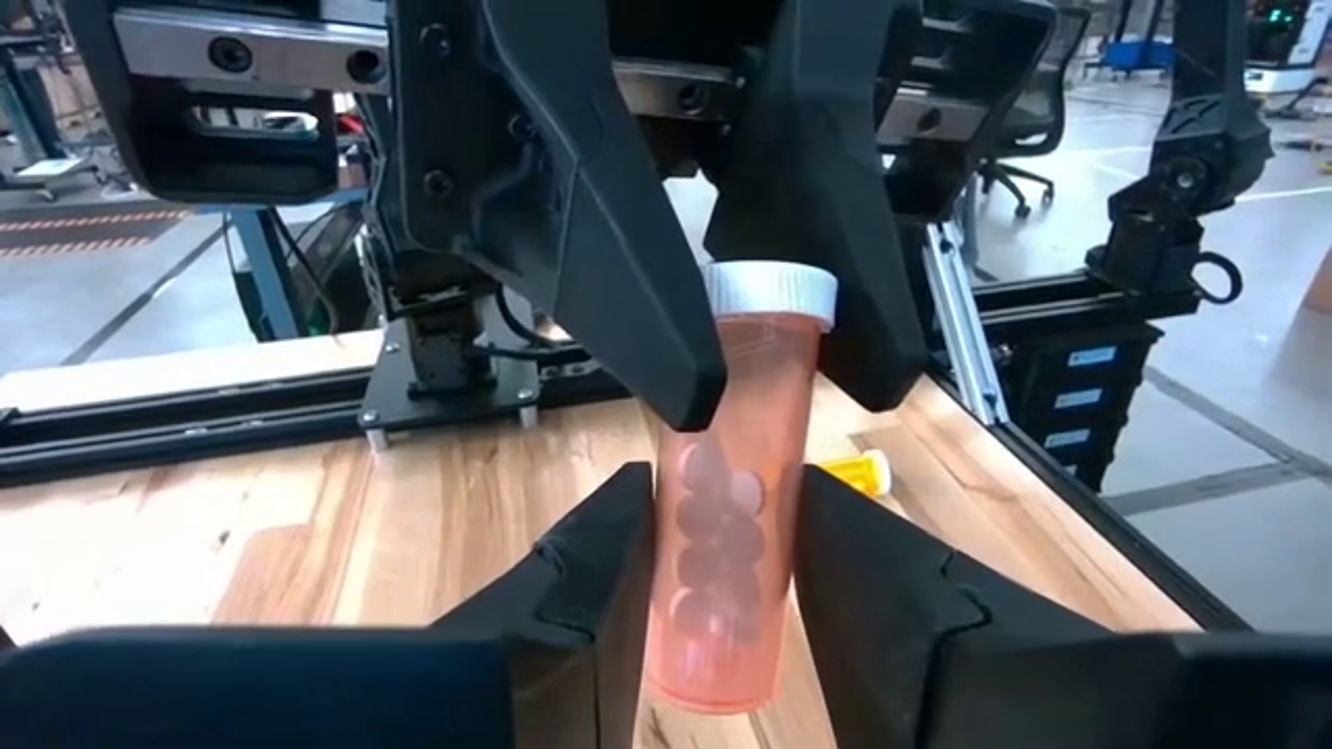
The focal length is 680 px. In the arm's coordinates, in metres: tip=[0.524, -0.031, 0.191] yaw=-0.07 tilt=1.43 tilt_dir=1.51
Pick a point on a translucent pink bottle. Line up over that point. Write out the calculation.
Translucent pink bottle: pixel (716, 546)
Spot straight below the gripper: (732, 497)
Gap right in the image ~ -0.003 m
Gap up in the image ~ -0.014 m
Image right, in the arm's axes = (cos(yaw), sin(yaw)) = (cos(-0.07), sin(-0.07)) = (0.998, -0.070)
Image up, in the arm's axes = (-sin(yaw), cos(yaw)) = (0.070, 0.998)
Move = gap right * image right + gap up * image up = -0.003 * (0.998, -0.070) + (-0.014) * (0.070, 0.998) = (-0.004, -0.014) m
Goal = tip + move = (0.524, -0.031) + (-0.004, -0.014) = (0.520, -0.045) m
Distance to move = sqrt((-0.004)**2 + (-0.014)**2) = 0.015 m
Lined up before moving (within 0.02 m)? 0.015 < 0.02, so yes
